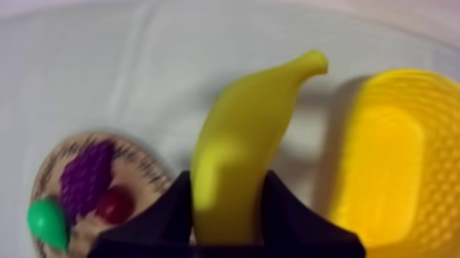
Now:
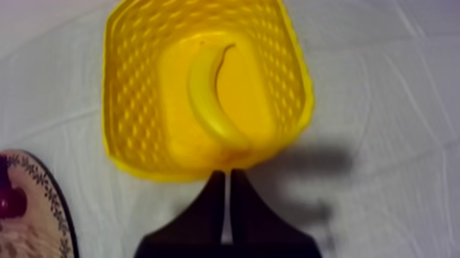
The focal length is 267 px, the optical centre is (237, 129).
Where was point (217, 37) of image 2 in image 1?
[404, 119]
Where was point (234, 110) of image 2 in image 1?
[395, 198]
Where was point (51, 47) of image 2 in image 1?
[202, 22]
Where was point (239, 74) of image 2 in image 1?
[409, 166]
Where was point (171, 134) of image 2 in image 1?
[341, 204]
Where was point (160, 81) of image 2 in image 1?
[347, 147]
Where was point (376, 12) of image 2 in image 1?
out of view
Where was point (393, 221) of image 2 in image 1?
out of view
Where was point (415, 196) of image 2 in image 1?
out of view
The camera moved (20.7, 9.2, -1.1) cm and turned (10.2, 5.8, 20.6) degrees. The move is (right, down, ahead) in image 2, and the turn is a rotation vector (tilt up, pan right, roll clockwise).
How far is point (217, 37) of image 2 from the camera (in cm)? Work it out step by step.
In image 1: (404, 119)
Lens distortion: too large to triangulate
Depth ~ 33.8 cm
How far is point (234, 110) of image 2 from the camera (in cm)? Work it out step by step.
In image 1: (395, 198)
Lens distortion: too large to triangulate
Depth ~ 31.2 cm
